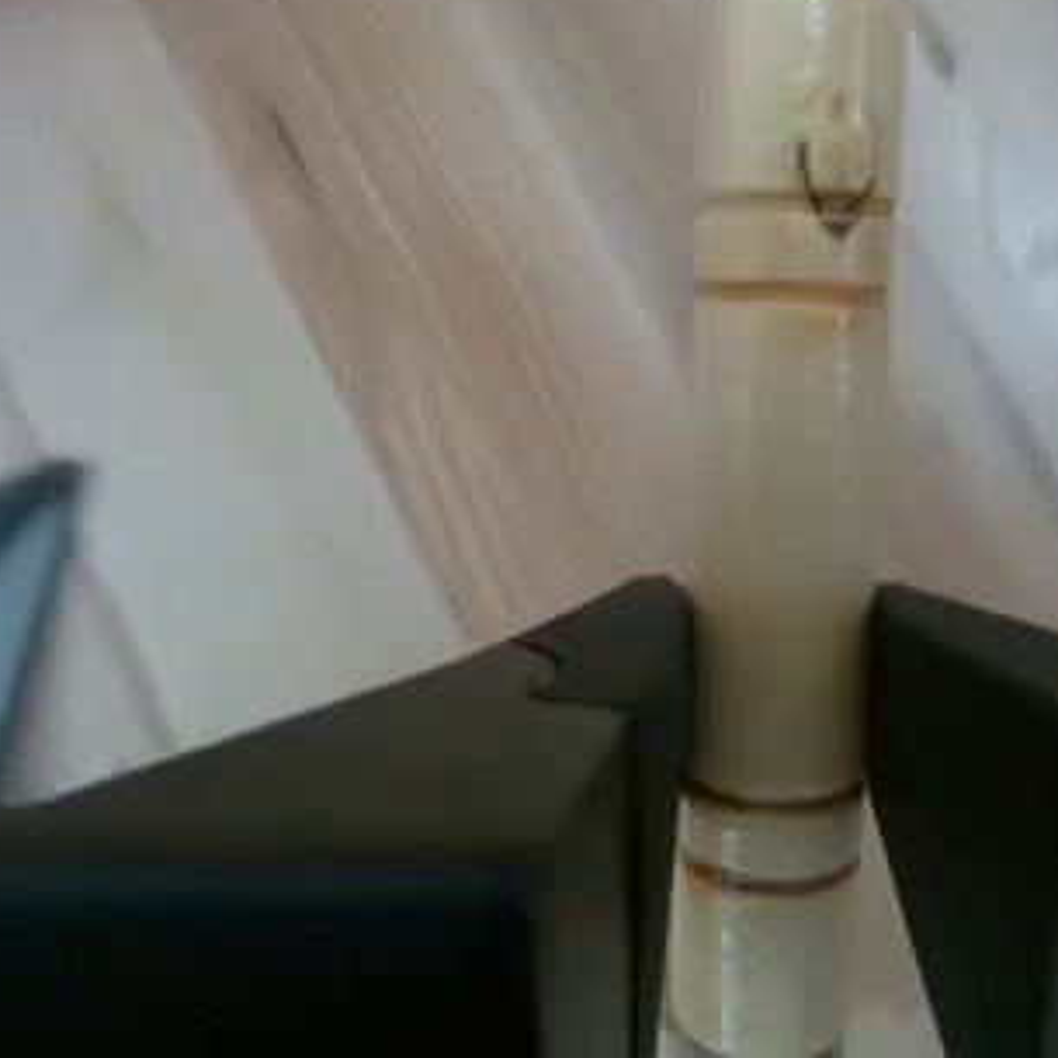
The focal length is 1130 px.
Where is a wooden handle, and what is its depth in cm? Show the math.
Position in the image: (809, 71)
Opposite edges: (699, 499), (880, 507)
Apparent span = √((880 − 699)² + (507 − 499)²) = 181 px
Actual span ≈ 1.5 cm
Distance = focal length × actual span ÷ apparent span = 1130 × 1.5 ÷ 181 = 9.4 cm
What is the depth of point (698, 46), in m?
0.152
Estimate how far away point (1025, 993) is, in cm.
7.0
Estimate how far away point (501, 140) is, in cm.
15.5
